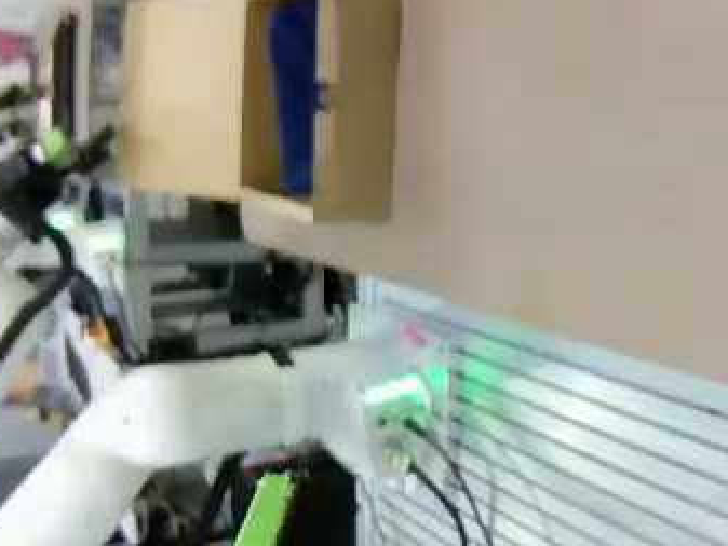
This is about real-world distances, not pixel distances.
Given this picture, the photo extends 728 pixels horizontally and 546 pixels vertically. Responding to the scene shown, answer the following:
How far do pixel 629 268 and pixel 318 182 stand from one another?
0.31 m

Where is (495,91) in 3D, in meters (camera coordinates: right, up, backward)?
(0.105, 0.149, -0.624)

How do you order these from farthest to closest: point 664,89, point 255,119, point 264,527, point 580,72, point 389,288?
point 389,288 → point 255,119 → point 580,72 → point 664,89 → point 264,527

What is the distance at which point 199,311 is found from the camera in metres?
2.64

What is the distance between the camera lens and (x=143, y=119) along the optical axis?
955mm

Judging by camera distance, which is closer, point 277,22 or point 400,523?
point 277,22

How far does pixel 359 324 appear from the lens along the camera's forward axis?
1105 millimetres

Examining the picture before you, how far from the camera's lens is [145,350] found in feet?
7.99

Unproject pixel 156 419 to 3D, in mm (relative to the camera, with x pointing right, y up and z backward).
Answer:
(-220, -151, -796)

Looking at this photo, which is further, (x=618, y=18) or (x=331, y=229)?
(x=331, y=229)

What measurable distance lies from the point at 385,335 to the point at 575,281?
477 mm

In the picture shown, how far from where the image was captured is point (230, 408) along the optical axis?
2.831 ft

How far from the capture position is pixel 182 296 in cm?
262.0

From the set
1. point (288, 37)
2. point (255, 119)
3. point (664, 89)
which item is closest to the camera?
point (664, 89)

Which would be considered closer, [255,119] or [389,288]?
[255,119]

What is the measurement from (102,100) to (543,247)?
6.322ft

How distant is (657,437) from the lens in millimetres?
672

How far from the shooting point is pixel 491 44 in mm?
623

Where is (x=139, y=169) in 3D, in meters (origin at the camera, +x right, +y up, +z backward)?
(-0.286, 0.129, -0.963)

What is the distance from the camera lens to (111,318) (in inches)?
95.39

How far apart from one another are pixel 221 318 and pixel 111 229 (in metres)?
0.52

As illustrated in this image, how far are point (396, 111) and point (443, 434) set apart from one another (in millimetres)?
418

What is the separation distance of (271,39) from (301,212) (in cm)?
18.9
